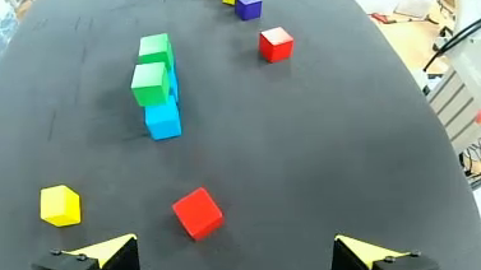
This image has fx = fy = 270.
What is the Euclidean distance between the green cube located at x=149, y=84 and the red cube located at x=198, y=212? Round it. Say it as you would aloud.
five inches
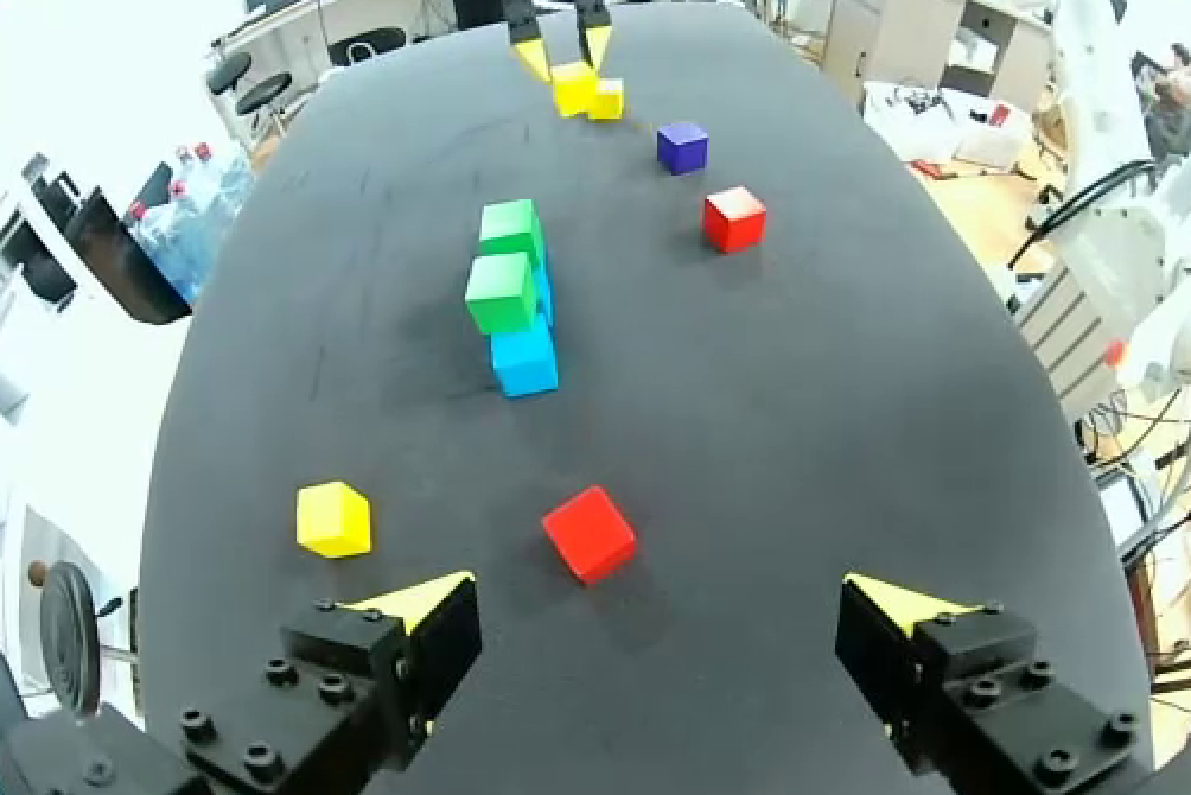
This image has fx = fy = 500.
What is the Euclidean distance between the green cube located at x=499, y=293 and the red cube located at x=589, y=530? Round it. Say it as you would aloud.
five inches
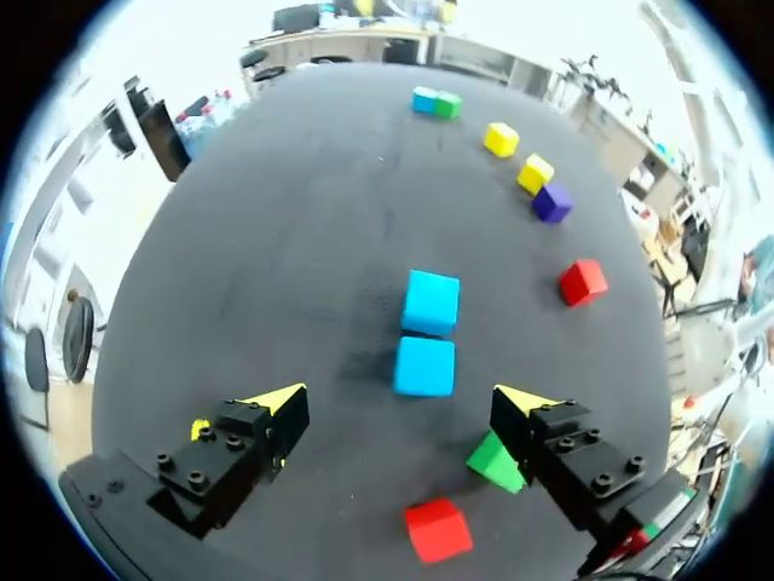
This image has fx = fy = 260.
What is the Euclidean distance between the yellow cube located at x=536, y=174 and the blue cube located at x=426, y=360? Round it. Say it as you would aloud.
nine inches
